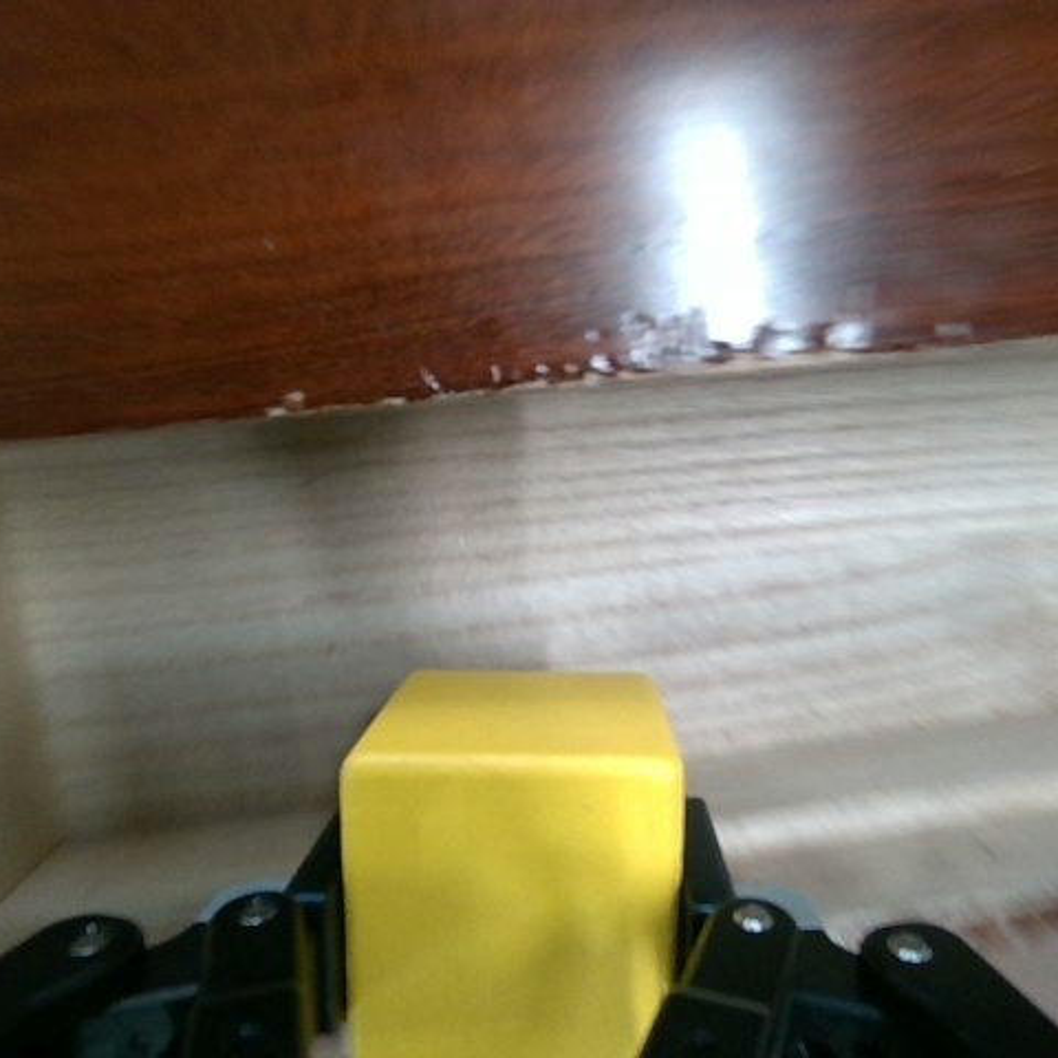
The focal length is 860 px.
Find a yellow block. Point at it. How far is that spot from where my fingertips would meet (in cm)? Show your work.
Where the fingertips would meet: at (531, 843), depth ≈ 16.4 cm
Yellow block: at (508, 849), depth ≈ 12.7 cm
Ahead = object depth - fingertip depth = 12.7 - 16.4 = -3.7 cm
Right of the fingertips ≈ -0.1 cm
Down from the fingertips ≈ -1.2 cm
Total distance = √(ahead² + right² + down²) = √((-3.7)² + (-0.1)² + (-1.2)²) = 3.9 cm
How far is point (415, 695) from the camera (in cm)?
16.0
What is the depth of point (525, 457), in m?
0.222
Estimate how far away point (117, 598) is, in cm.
21.5
